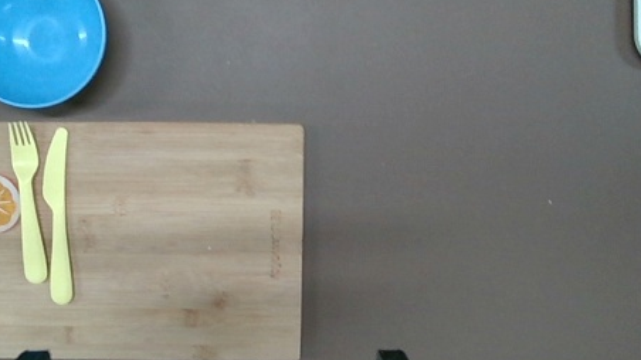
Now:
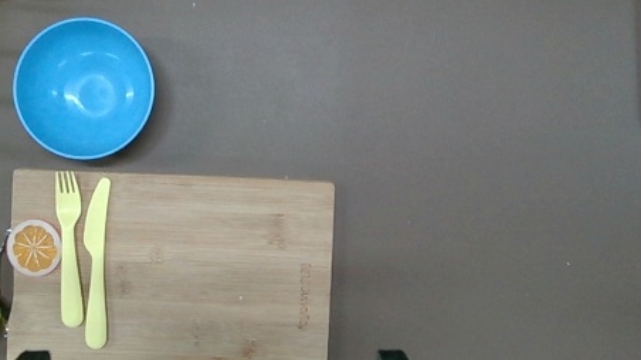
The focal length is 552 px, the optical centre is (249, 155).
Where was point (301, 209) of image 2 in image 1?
[269, 153]
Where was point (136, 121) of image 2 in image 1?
[89, 65]
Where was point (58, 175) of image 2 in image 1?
[12, 126]
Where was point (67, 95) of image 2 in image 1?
[16, 41]
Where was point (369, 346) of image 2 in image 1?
[344, 292]
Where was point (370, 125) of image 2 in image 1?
[340, 63]
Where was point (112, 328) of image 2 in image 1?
[78, 283]
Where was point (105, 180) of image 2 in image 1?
[62, 130]
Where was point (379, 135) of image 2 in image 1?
[349, 73]
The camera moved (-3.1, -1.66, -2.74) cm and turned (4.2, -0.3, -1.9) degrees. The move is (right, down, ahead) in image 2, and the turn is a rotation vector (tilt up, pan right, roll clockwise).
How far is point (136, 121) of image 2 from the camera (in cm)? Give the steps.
Match in image 1: (89, 65)
Lens distortion: small
With the camera's turn undone = (89, 65) rotated by (-4.2, 0.3, 1.9) degrees = (96, 101)
Disparity in x = 96 - 136 = -40 px
Pixels from centre = 96 - 249 = -153 px
Depth = (focal length * move right - pixels from centre * move ahead) / disparity = (552 * (-3.1) - (-153) * (-2.74)) / (-40) = (-1711.2 - 419.22) / (-40) = -2130.42 / (-40) = 53.3 cm
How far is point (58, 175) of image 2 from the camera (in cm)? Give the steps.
Match in image 1: (12, 126)
Lens distortion: small
With the camera's turn undone = (12, 126) rotated by (-4.2, 0.3, 1.9) degrees = (16, 159)
Disparity in x = 16 - 58 = -42 px
Pixels from centre = 16 - 249 = -233 px
Depth = (focal length * move right - pixels from centre * move ahead) / disparity = (552 * (-3.1) - (-233) * (-2.74)) / (-42) = (-1711.2 - 638.42) / (-42) = -2349.62 / (-42) = 55.9 cm
